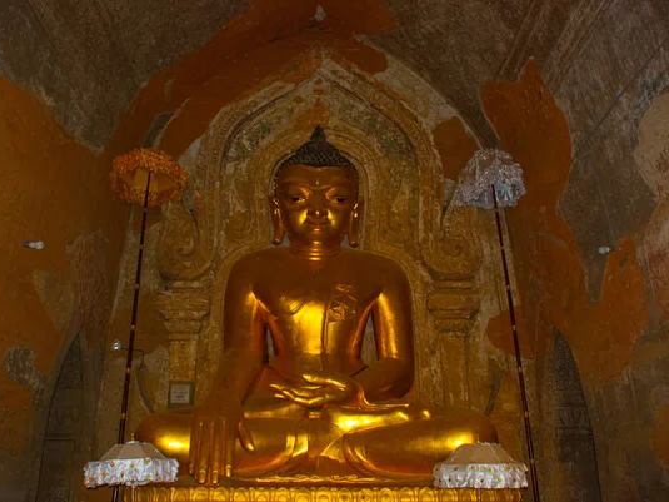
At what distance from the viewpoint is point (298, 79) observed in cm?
612

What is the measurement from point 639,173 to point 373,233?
227 centimetres

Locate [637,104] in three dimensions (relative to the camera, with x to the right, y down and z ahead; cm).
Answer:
(171, -83, 390)

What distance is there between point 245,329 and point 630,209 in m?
2.63

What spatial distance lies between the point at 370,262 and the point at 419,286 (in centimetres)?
57

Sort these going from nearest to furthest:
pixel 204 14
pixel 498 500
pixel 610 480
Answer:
pixel 498 500, pixel 610 480, pixel 204 14

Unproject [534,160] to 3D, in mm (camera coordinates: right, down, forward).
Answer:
(1526, -687, 5235)

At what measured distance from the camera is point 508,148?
18.6 ft

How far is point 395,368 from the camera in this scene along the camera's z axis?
15.1 ft

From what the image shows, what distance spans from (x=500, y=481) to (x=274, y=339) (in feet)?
7.34

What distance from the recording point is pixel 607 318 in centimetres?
446

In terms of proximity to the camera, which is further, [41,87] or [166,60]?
[166,60]

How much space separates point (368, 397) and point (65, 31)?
3020 mm

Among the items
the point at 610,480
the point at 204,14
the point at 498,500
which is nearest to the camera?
the point at 498,500

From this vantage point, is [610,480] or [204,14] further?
[204,14]

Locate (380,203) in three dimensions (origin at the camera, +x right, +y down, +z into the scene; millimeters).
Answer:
(391, -402, 5788)

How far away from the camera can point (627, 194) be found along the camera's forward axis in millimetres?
4157

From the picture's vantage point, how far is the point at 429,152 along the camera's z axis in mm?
5892

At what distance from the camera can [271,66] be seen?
20.1 ft

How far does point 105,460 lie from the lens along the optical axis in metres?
3.20

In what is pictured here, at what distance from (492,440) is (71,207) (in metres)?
3.15

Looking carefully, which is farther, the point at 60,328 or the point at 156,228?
the point at 156,228

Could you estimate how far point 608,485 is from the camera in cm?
453
